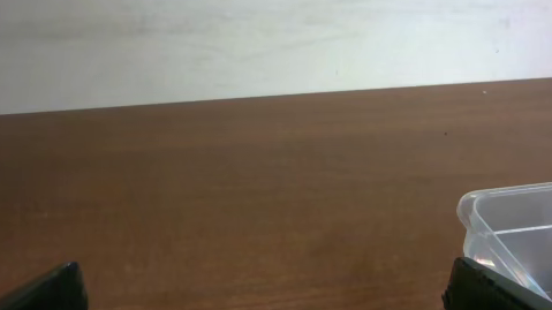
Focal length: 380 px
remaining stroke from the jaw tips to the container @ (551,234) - 13.6 centimeters
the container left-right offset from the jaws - right by 19.7 centimeters
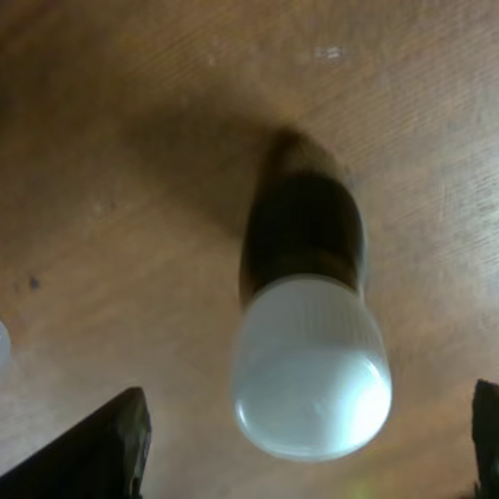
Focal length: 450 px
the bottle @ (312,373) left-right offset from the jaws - right by 0.3 centimeters
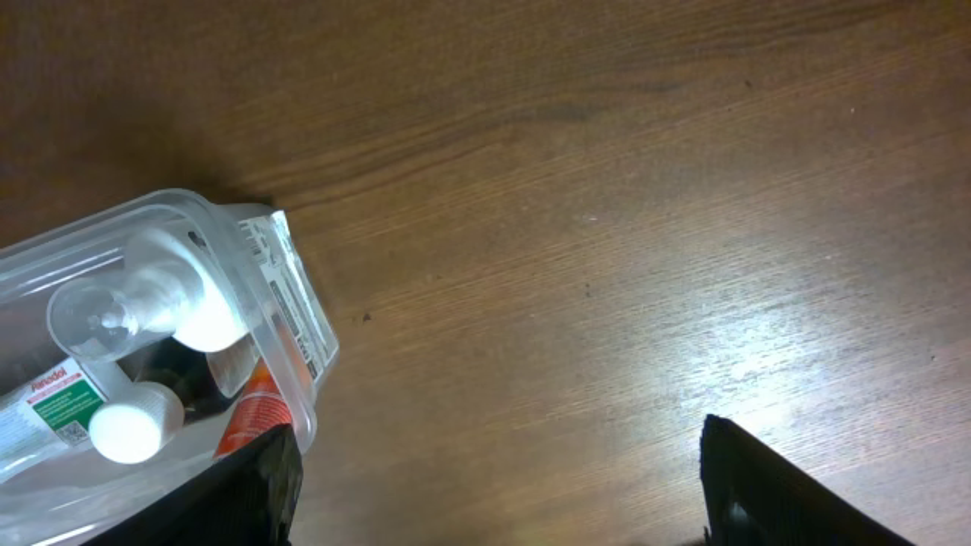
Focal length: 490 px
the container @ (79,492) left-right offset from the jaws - left by 28.0 centimeters
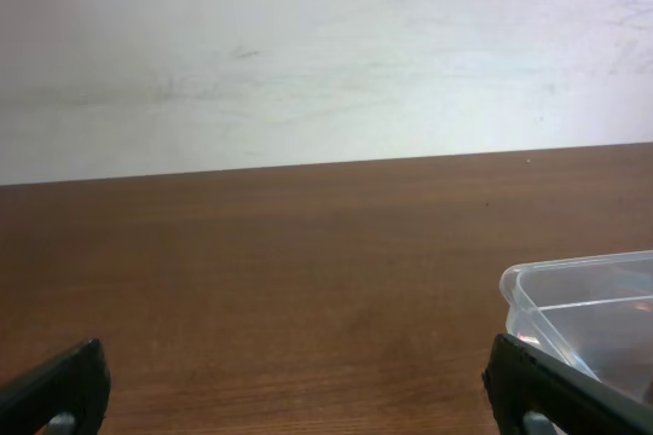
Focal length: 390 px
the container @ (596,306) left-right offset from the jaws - right by 19.6 centimeters
